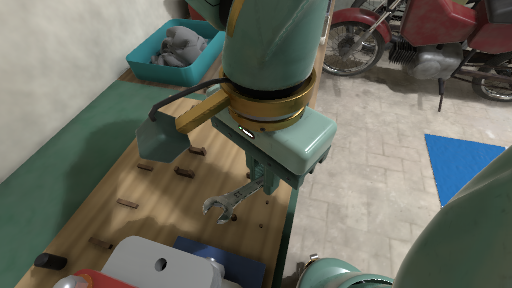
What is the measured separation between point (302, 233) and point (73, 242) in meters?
1.01

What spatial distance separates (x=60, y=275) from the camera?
0.36m

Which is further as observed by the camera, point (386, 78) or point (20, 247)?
point (386, 78)

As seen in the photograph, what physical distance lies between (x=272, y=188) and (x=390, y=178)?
1354mm

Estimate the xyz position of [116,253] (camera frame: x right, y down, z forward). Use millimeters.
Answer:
(-126, 99, 194)

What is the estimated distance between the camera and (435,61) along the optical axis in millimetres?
1481

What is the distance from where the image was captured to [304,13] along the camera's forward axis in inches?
3.85

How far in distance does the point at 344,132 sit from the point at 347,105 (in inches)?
11.78

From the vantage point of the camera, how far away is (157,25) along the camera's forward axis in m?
0.86

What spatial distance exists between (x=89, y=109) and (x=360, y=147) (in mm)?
1482

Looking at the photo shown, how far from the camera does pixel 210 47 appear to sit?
0.70 m

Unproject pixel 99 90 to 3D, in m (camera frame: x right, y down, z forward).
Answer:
(-0.494, -0.169, 0.679)

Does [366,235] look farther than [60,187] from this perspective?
Yes

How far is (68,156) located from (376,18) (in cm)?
179.4

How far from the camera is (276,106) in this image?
0.440 ft

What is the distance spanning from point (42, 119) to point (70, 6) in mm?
301

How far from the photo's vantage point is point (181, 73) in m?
0.63

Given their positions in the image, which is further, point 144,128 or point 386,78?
point 386,78

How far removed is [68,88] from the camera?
1.941ft

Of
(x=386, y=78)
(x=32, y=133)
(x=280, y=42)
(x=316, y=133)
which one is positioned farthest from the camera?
(x=386, y=78)

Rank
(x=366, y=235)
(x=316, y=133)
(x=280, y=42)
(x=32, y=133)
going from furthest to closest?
(x=366, y=235) > (x=32, y=133) > (x=316, y=133) > (x=280, y=42)

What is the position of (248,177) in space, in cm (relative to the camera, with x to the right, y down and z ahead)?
(-1.6, 7.0, 44.7)

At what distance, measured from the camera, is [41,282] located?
352 mm
